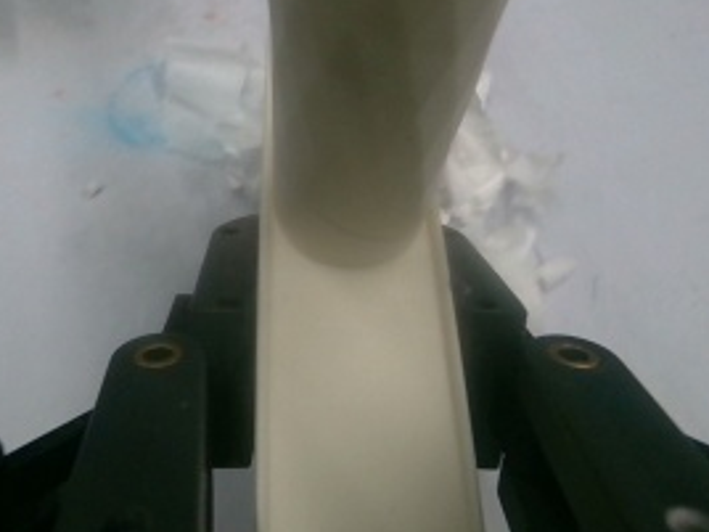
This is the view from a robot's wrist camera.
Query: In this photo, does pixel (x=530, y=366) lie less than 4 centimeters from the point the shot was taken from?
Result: no
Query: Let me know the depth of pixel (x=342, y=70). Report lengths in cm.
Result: approx. 6.4 centimeters
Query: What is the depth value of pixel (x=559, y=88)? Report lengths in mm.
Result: approx. 252 millimeters
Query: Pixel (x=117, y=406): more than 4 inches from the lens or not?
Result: no
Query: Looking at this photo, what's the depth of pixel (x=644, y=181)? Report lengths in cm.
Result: approx. 23.6 centimeters
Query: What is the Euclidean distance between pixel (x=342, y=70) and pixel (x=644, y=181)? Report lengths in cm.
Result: approx. 20.6 centimeters
